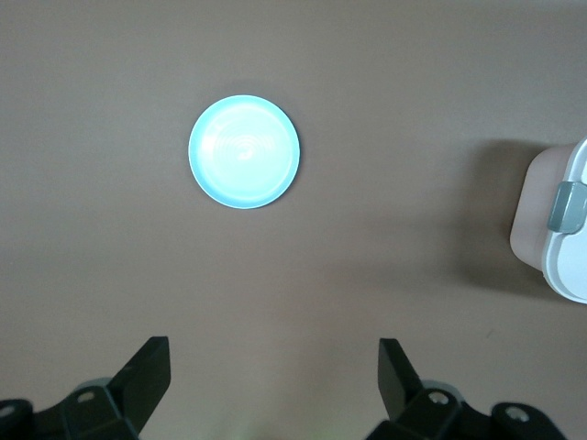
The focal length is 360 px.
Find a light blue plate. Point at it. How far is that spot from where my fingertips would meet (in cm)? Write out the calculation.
Where the fingertips would meet: pixel (274, 358), depth ≈ 16.4 cm
Light blue plate: pixel (244, 151), depth ≈ 59.7 cm
Forward = object depth - fingertip depth = 59.7 - 16.4 = 43.3 cm
Right of the fingertips ≈ -7.7 cm
Down from the fingertips ≈ -18.4 cm
Distance = sqrt(forward^2 + right^2 + down^2) = sqrt(43.3^2 + (-7.7)^2 + (-18.4)^2) = 47.7 cm
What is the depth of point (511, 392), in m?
0.648
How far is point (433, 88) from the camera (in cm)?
57.6
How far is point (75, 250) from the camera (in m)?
0.642
